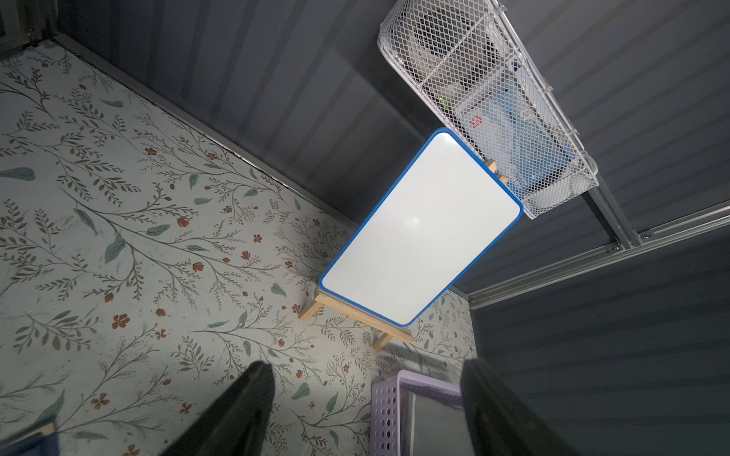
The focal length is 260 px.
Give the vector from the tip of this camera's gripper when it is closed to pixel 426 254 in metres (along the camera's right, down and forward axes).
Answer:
(0.104, -0.008, 0.326)

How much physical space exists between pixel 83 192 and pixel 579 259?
105.2cm

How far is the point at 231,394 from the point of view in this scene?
0.244ft

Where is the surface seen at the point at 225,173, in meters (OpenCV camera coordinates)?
(-0.269, -0.098, 0.495)

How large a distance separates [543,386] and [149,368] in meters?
0.84

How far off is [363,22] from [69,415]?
0.57m

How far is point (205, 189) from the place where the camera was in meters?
0.46

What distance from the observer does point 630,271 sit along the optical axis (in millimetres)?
631

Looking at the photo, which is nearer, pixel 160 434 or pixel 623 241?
pixel 160 434

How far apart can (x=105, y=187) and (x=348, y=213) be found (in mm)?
462

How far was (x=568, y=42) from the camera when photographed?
0.37 m

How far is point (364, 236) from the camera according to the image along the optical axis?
1.275 ft

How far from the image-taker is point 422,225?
0.39m

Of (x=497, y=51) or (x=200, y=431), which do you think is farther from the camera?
(x=497, y=51)

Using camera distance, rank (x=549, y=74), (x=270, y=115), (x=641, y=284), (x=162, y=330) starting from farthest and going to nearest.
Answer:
(x=641, y=284)
(x=270, y=115)
(x=549, y=74)
(x=162, y=330)

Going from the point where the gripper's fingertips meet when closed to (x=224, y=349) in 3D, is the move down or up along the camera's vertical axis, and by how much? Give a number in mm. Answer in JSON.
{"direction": "down", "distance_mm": 116}

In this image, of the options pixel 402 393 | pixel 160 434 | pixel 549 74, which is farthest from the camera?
pixel 402 393

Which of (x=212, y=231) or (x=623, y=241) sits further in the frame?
(x=623, y=241)

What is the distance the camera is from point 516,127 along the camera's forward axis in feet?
1.21

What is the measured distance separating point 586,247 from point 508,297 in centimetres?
25.1

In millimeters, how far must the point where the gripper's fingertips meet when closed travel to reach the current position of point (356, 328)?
464

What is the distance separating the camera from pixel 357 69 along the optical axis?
1.417ft

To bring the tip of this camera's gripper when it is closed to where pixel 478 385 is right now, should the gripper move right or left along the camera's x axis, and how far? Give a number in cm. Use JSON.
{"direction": "right", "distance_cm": 3.7}

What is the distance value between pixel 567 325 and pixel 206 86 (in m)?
1.00

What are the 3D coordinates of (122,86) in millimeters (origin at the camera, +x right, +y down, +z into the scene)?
(-418, -229, 440)

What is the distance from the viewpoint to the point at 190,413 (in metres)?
0.32

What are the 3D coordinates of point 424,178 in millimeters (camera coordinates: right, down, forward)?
(84, -64, 357)
